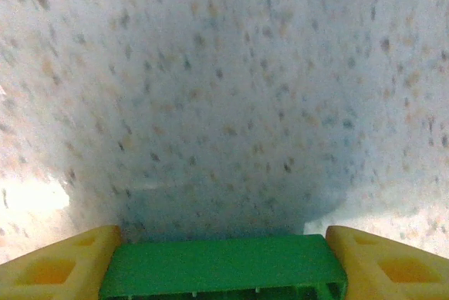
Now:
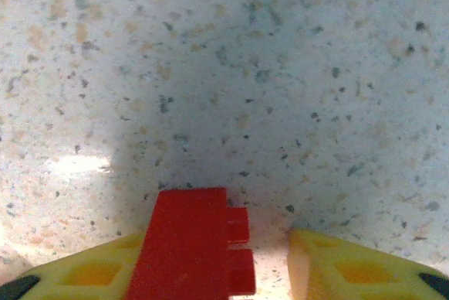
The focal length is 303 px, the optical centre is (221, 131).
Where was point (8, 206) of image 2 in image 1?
out of view
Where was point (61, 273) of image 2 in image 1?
on the gripper
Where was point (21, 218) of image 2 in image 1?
out of view
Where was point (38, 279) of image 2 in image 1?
on the gripper
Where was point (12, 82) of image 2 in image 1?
out of view
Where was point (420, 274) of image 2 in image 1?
on the gripper
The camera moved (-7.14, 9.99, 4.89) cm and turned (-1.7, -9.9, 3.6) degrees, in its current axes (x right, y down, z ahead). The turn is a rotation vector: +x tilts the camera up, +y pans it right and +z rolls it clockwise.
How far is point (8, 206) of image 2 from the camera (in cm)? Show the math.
Same point in image 1: out of view, so can't triangulate
Estimated depth ≈ 9.0 cm
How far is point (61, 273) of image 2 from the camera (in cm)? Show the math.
Same point in image 1: it moves with the camera, so can't triangulate
Estimated depth ≈ 6.5 cm
